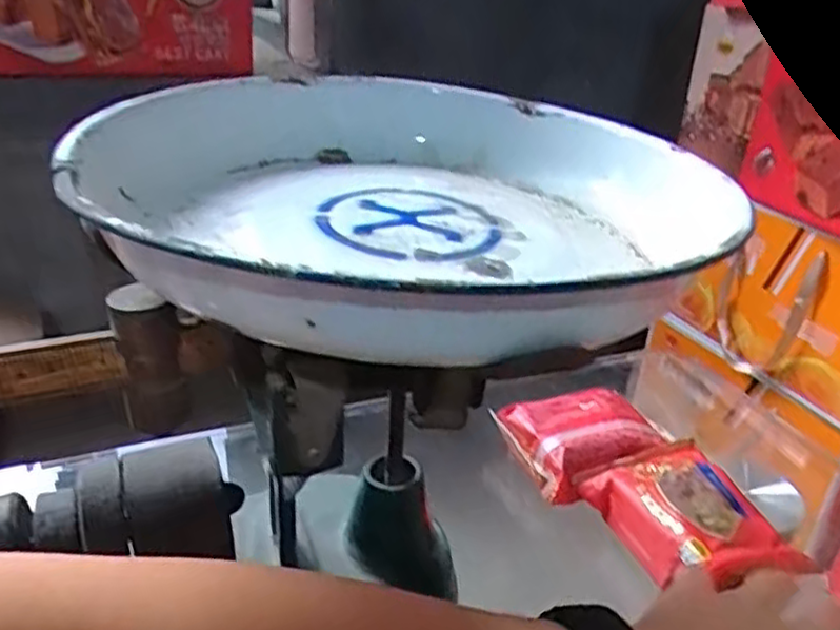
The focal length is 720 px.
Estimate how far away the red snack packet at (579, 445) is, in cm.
53.0
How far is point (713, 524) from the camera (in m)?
0.443
